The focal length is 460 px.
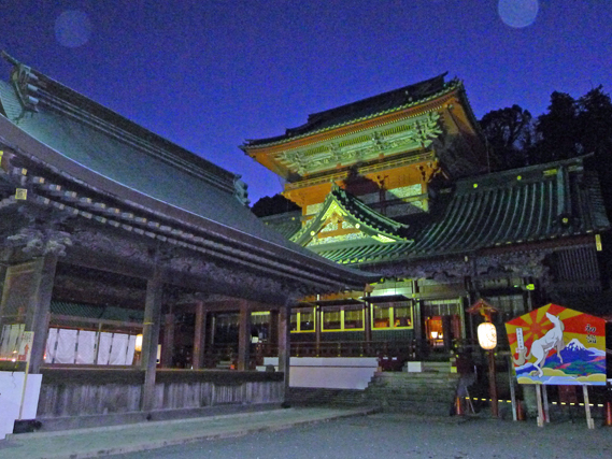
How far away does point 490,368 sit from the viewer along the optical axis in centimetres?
1382

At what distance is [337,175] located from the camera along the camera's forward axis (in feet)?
79.2

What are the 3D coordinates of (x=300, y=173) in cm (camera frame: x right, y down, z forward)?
(-30, -308, 2550)

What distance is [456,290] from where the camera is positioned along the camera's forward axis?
736 inches

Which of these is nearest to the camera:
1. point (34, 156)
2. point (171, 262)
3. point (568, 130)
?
point (34, 156)

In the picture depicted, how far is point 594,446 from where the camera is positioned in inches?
359

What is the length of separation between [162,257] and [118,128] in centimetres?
487

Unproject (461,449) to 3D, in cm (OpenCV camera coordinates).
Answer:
(286, 405, 857)

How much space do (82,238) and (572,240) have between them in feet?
47.0

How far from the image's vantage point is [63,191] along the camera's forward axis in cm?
749

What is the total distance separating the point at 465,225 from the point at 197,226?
13.1m

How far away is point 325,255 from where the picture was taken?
21213mm

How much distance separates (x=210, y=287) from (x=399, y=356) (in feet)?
30.0

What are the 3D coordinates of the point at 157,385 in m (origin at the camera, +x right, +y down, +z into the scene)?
(-3.34, 3.50, 10.32)

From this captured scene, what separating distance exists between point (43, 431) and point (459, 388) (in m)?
11.8

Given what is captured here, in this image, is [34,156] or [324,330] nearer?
[34,156]

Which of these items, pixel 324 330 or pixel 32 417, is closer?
pixel 32 417

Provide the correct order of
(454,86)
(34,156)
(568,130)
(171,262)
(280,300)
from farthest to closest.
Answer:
1. (568,130)
2. (454,86)
3. (280,300)
4. (171,262)
5. (34,156)

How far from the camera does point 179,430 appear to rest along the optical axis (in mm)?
9281

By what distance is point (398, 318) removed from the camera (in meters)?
19.8

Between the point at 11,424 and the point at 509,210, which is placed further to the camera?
the point at 509,210

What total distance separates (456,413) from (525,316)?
377 centimetres

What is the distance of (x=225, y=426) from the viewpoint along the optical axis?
10.2 metres
